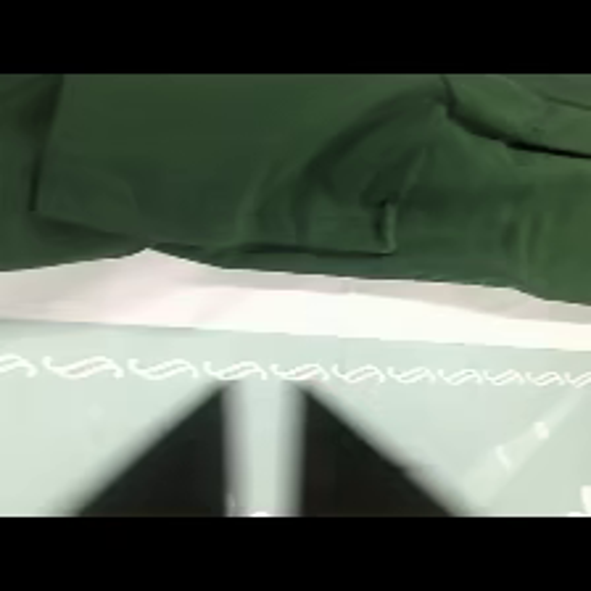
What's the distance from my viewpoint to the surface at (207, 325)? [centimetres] Close to 28.7 centimetres.
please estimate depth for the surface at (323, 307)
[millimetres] Its depth is about 315 millimetres.
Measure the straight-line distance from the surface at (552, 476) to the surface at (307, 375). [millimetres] About 187 millimetres apart.
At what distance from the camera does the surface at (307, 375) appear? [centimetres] It's roughly 31.1 centimetres from the lens.
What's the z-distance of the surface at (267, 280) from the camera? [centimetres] I'd say 30.1 centimetres.
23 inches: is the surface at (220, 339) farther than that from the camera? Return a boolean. False
